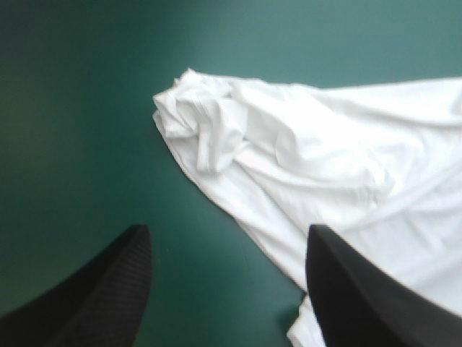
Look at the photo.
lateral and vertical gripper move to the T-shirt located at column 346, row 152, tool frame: 12.8 centimetres right / 6.1 centimetres down
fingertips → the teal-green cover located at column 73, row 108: 32.9 centimetres
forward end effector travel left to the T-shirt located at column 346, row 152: 25.9 centimetres
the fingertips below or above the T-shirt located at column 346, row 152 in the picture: below
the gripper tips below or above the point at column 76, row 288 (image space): above
